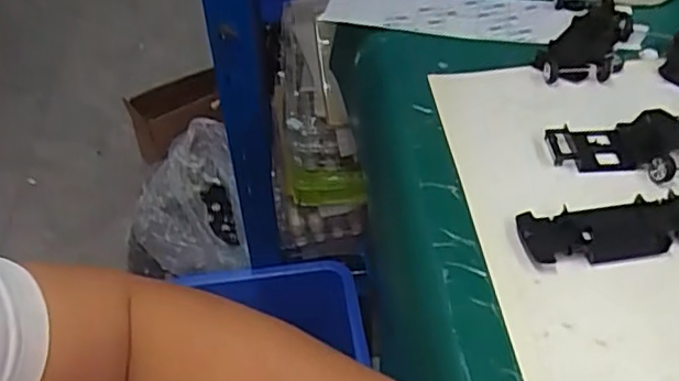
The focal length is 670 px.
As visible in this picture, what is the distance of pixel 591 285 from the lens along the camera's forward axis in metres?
0.42

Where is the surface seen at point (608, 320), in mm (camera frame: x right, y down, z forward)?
(160, 78, 398)

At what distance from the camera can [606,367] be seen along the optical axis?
1.238 feet

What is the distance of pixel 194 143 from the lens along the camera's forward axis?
132.7 cm

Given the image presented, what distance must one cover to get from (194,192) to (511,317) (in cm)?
96.7

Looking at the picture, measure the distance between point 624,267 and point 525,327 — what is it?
3.36 inches

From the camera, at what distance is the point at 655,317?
0.40 meters

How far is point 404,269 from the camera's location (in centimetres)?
105.9

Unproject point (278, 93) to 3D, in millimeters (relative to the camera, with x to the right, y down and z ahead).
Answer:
(-110, -176, 1226)

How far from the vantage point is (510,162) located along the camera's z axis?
19.95 inches

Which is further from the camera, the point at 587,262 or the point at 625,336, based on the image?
the point at 587,262

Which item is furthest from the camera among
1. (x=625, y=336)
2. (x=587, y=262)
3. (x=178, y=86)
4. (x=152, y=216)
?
(x=178, y=86)

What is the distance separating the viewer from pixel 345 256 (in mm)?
1074

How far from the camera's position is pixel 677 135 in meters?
0.51

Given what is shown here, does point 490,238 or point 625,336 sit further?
point 490,238

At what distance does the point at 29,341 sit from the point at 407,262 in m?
0.81

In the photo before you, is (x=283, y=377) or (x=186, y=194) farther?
(x=186, y=194)

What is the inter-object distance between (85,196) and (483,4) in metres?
1.35

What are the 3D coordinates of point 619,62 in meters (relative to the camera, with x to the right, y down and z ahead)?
(0.246, -0.112, 0.598)

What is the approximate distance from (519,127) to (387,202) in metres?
0.45

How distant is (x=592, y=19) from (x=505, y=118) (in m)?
0.19

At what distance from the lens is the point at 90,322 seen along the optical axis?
0.31m

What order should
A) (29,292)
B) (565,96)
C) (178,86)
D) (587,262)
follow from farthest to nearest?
(178,86)
(565,96)
(587,262)
(29,292)
